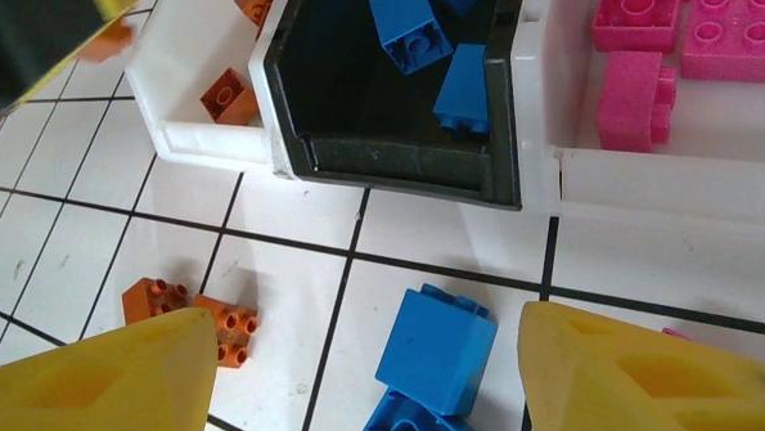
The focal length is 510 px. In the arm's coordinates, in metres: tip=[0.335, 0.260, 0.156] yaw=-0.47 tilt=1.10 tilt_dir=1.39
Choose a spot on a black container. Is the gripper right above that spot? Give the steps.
Black container: at (392, 160)
Where the gripper would land: (544, 398)
Offset right in the picture ≈ -0.038 m
Offset up in the picture ≈ 0.099 m
Picture right, in the arm's axes = (cos(yaw), sin(yaw)) = (cos(-0.47), sin(-0.47)) = (0.892, -0.453)
Picture up, in the arm's axes = (-sin(yaw), cos(yaw)) = (0.453, 0.892)
Move = offset right × picture right + offset up × picture up = -0.038 × (0.892, -0.453) + 0.099 × (0.453, 0.892) = (0.011, 0.106) m
New position = tip + move = (0.335, 0.260) + (0.011, 0.106) = (0.346, 0.366) m
Distance to move = √(0.011² + 0.106²) = 0.107 m
Lined up (within 0.02 m)? 0.107 ≥ 0.02, so no
